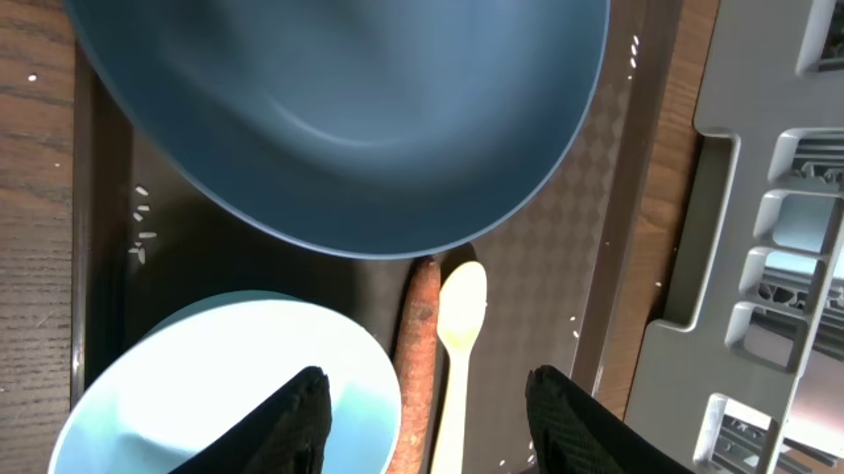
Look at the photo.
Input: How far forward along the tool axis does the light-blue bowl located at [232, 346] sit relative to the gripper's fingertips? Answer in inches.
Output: The light-blue bowl located at [232, 346] is 3.0 inches ahead.
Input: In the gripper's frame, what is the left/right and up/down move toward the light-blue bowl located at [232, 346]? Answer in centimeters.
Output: To center the light-blue bowl located at [232, 346] on the tool axis, the gripper moves 8.4 centimeters to the left and 5.4 centimeters down.
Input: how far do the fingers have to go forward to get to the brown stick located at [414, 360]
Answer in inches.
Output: 3.8 inches in the pointing direction.
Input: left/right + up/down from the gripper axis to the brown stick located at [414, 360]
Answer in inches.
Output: The in-plane displacement from the gripper axis to the brown stick located at [414, 360] amounts to 0.2 inches to the left and 3.1 inches down.
